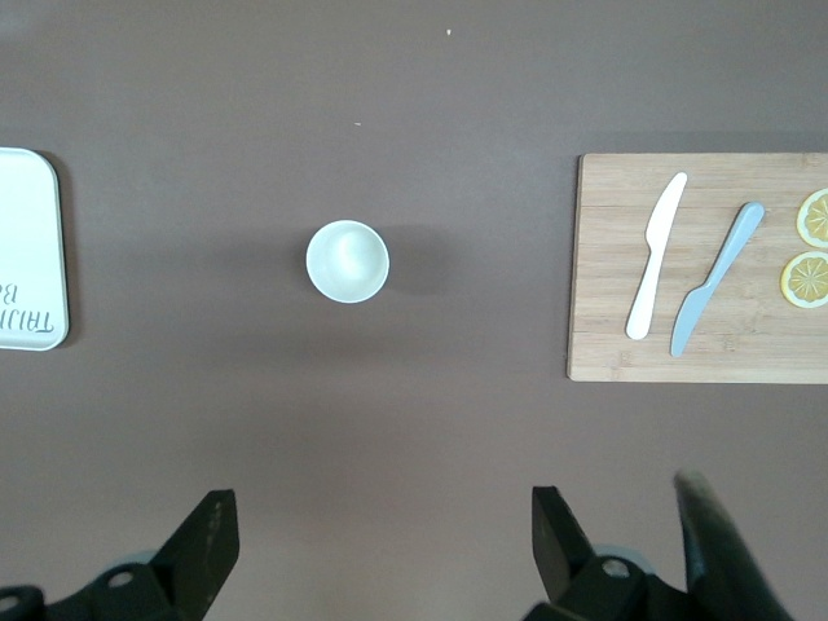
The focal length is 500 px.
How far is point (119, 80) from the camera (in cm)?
51.5
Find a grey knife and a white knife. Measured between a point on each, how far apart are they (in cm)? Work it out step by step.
Grey knife: at (714, 278), depth ~ 51.5 cm
White knife: at (655, 255), depth ~ 51.1 cm
Gap in the image plane ~ 6.9 cm
Depth gap = 51.5 - 51.1 = 0.4 cm
Straight-line distance = sqrt(gap in the image plane**2 + depth gap**2) = sqrt(6.9**2 + 0.4**2) = 6.9 cm
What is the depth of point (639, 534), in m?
0.587
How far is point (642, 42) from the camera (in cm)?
48.9
